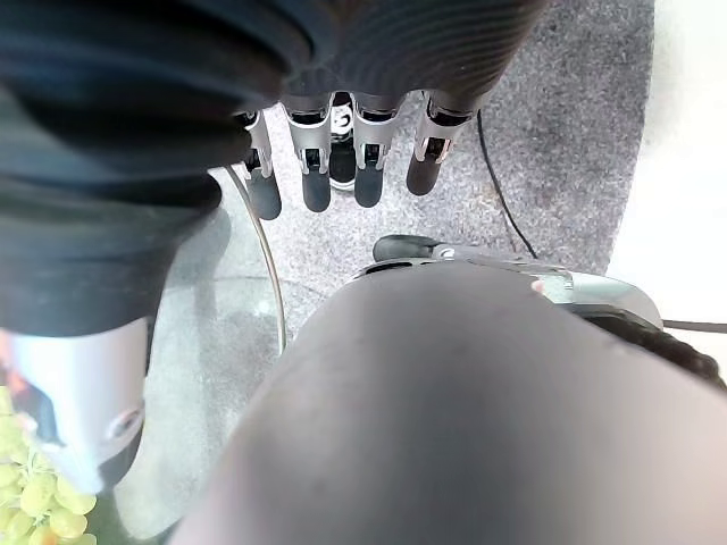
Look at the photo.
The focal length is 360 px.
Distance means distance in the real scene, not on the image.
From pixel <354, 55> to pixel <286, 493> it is 10 cm.
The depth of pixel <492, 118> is 60 cm.
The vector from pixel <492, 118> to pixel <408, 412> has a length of 63 cm.
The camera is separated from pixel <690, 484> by 9 cm.
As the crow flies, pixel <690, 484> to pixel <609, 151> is 65 cm.
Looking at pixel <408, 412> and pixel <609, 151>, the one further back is pixel <609, 151>.
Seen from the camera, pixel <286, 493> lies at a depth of 9 cm.
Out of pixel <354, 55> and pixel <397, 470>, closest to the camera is pixel <354, 55>.
